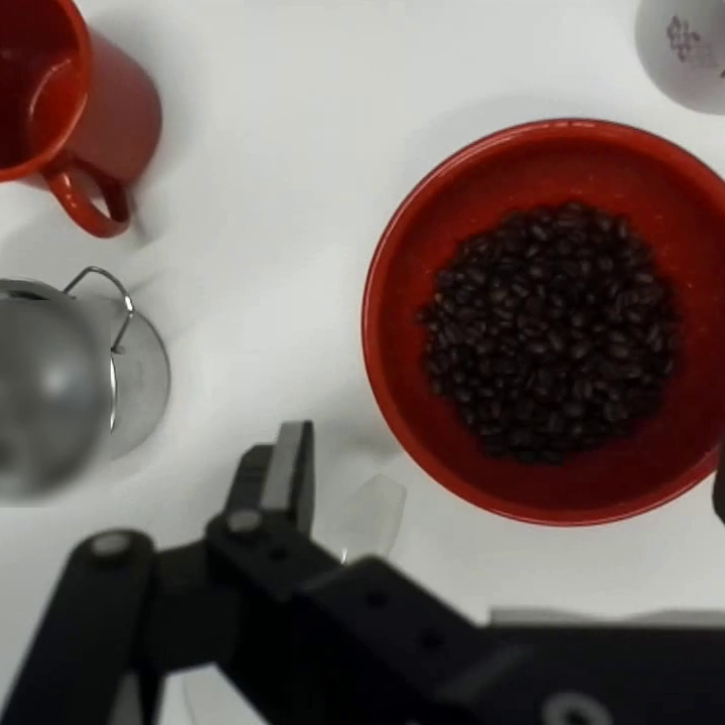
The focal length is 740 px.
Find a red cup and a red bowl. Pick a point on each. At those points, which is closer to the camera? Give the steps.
Red cup: pixel (25, 97), depth ≈ 38.9 cm
Red bowl: pixel (549, 162), depth ≈ 31.9 cm
Comparison: 31.9 < 38.9
Closer to the camera: red bowl
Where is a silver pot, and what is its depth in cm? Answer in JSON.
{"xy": [43, 371], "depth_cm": 32.7}
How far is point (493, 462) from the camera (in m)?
0.33
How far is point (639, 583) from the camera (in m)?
0.36
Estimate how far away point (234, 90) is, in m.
0.38
